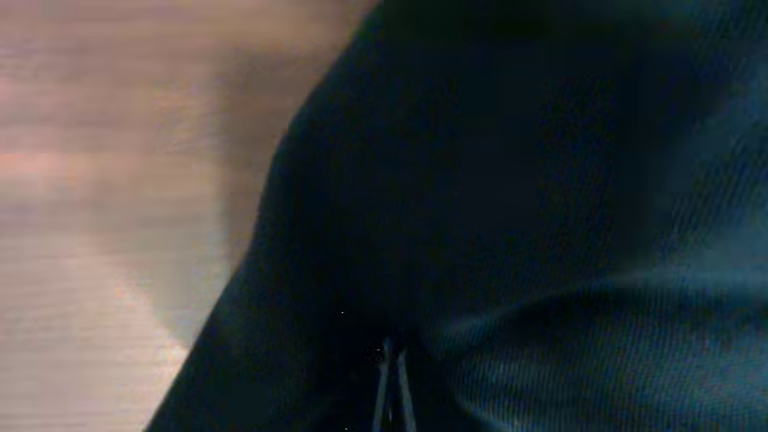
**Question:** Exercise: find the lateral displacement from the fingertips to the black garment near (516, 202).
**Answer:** About 33 millimeters to the right.

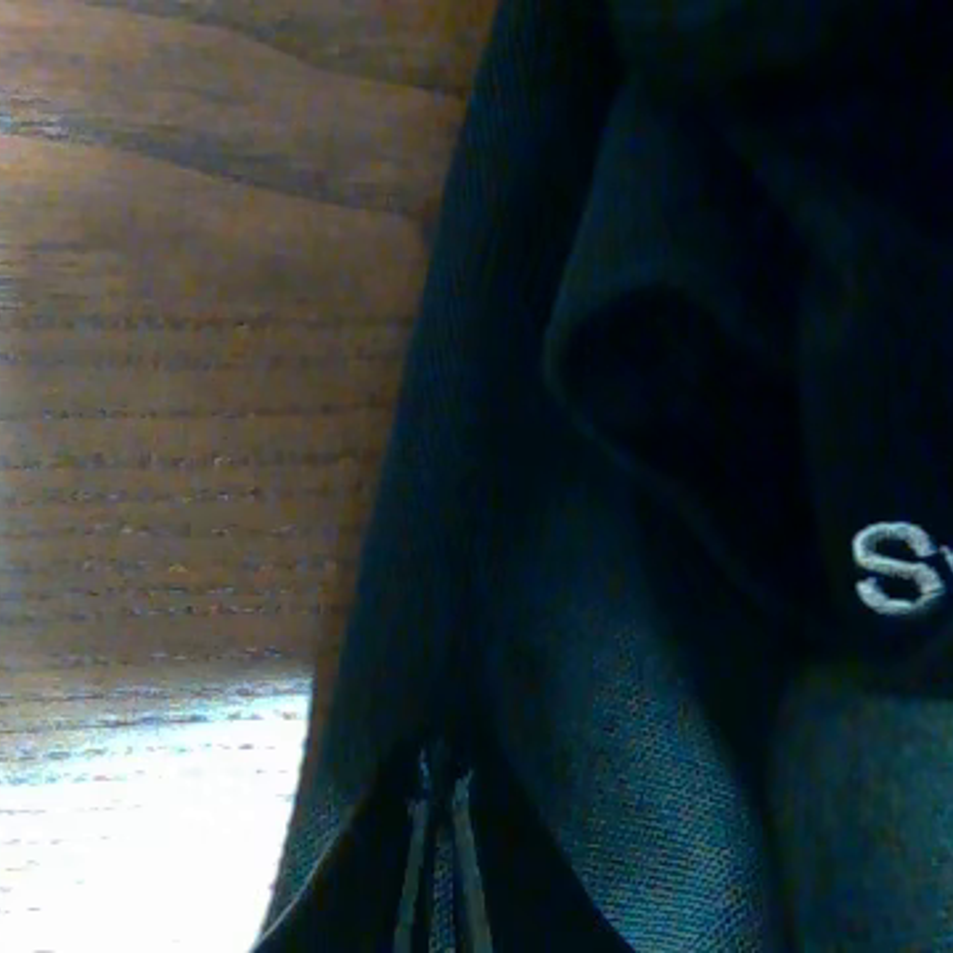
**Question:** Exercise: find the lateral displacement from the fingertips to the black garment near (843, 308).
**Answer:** About 53 millimeters to the right.

